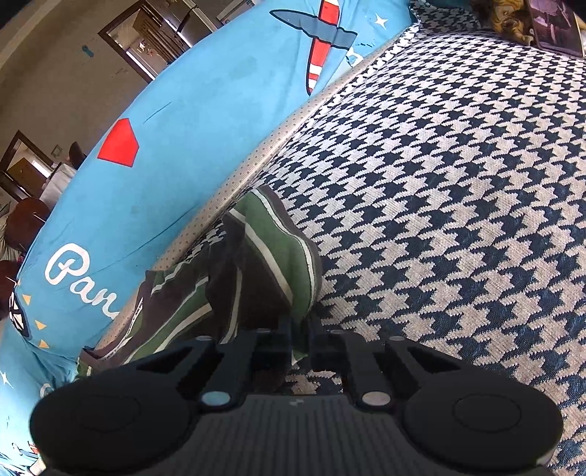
Pixel (148, 264) is how far from the camera?
A: 16.6 cm
B: 31.9 cm
Answer: B
Estimate depth: pixel (288, 183).
A: 26.0 cm
B: 5.7 cm
C: 55.6 cm
D: 12.2 cm
Answer: A
How far does the camera sit from pixel (367, 295)?
A: 16.5 cm
B: 8.3 cm
C: 11.7 cm
Answer: A
checking depth order, pixel (158, 69) or pixel (317, 86) nearer the camera?
A: pixel (317, 86)
B: pixel (158, 69)
Answer: A
For this image, is pixel (187, 231) less than 45 cm away from the camera?
A: Yes
B: No
Answer: A
